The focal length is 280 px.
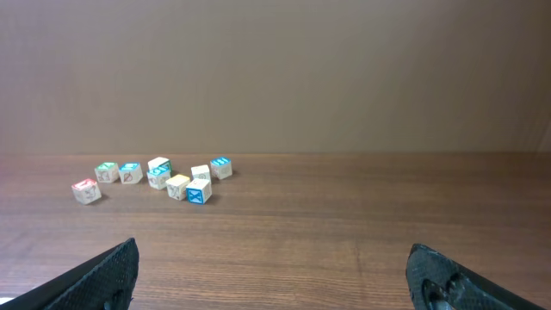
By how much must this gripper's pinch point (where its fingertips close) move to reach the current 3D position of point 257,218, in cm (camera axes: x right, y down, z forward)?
(-2.3, 6.3, 33.0)

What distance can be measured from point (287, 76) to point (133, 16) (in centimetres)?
32.3

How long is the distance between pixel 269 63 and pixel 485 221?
45.5 cm

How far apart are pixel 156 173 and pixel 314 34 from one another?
15.68 inches

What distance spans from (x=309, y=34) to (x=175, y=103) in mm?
319

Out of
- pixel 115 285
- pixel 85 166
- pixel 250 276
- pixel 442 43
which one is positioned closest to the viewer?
pixel 115 285

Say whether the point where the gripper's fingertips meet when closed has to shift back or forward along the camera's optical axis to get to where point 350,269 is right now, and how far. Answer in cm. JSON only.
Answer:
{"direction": "forward", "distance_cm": 23.5}

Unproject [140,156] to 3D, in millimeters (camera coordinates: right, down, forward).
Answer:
(-311, 5, 657)

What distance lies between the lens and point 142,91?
60.4cm

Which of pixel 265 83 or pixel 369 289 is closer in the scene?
pixel 369 289

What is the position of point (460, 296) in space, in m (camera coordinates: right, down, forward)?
(0.047, 0.036, 0.069)

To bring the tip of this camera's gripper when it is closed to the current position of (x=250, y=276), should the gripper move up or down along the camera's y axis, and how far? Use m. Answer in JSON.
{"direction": "down", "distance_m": 0.108}

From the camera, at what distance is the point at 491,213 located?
0.417 meters

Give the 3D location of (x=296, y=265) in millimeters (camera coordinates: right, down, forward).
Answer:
(29, 135, 338)

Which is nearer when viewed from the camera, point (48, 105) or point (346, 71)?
point (346, 71)

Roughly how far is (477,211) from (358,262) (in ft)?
0.748

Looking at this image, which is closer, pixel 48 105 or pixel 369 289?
pixel 369 289

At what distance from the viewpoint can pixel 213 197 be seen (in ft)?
1.583

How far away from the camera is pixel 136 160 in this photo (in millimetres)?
637

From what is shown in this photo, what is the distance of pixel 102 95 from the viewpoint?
612 millimetres

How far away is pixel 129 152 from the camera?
670mm

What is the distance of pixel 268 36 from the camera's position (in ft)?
1.786

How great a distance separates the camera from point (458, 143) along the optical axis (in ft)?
2.020

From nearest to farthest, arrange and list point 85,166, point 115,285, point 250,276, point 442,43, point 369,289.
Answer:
1. point 115,285
2. point 369,289
3. point 250,276
4. point 442,43
5. point 85,166

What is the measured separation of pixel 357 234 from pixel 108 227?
36.5 cm

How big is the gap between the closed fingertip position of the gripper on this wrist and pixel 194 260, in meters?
0.291

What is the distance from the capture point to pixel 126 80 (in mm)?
595
